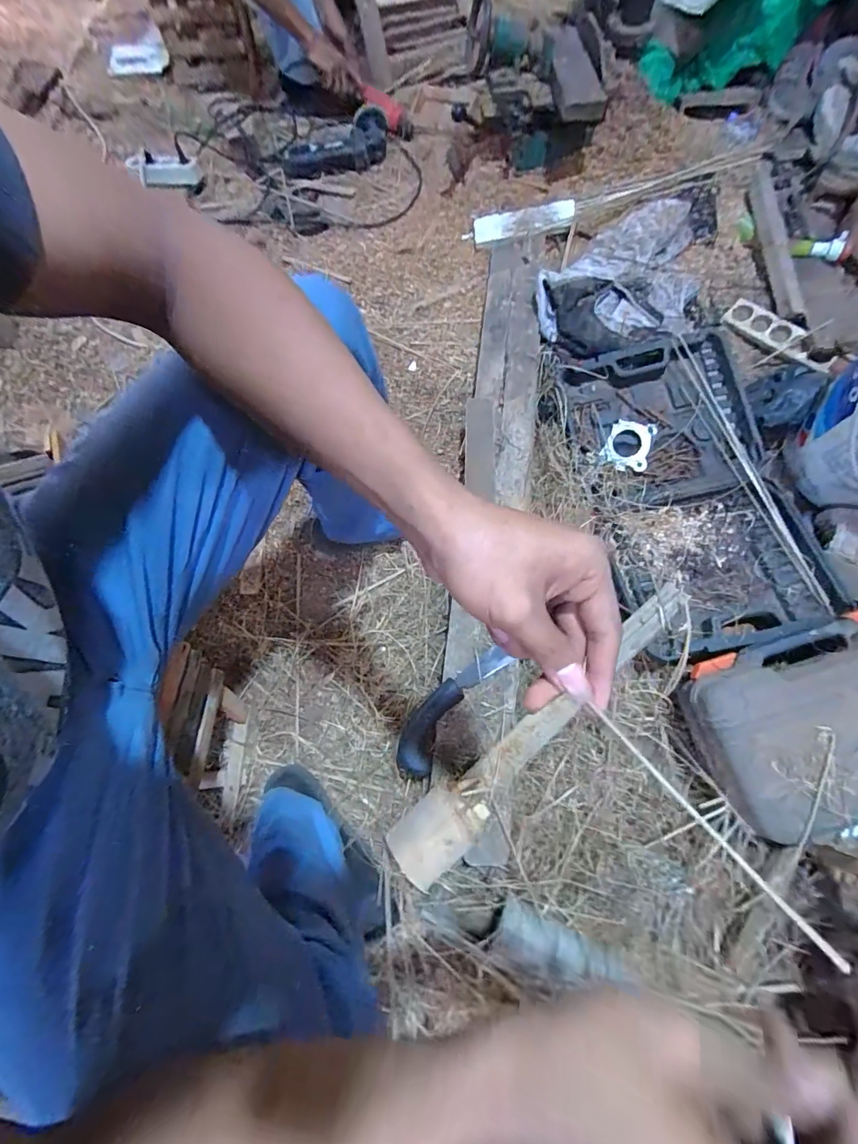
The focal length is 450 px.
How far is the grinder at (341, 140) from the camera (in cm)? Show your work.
Edge pixels: (286, 175), (387, 125)
Real size ≈ 28.7 cm
Apparent size = √((387 − 286)² + (175 − 125)²) = 113 px
Depth = focal length × real size ÷ apparent size = 450 × 28.7 ÷ 113 = 114.3 cm
